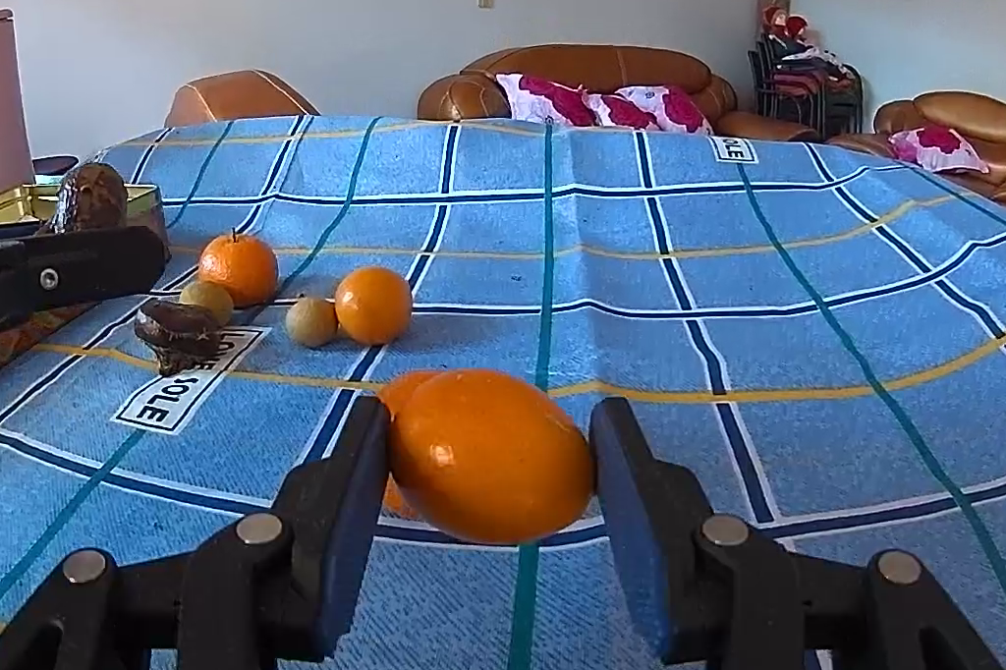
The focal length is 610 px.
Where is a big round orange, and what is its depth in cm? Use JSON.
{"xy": [487, 457], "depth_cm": 10.3}
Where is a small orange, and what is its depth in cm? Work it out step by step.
Pixel: (372, 302)
Endpoints: (373, 265), (373, 344)
Span in the image = 344 - 265 = 79 px
Real span ≈ 3.7 cm
Depth = focal length · real span / span in the image = 610 · 3.7 / 79 = 28.6 cm
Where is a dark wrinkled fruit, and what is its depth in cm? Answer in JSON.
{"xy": [182, 333], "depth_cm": 24.1}
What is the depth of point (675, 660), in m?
0.061
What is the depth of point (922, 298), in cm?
26.6
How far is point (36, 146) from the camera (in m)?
1.995
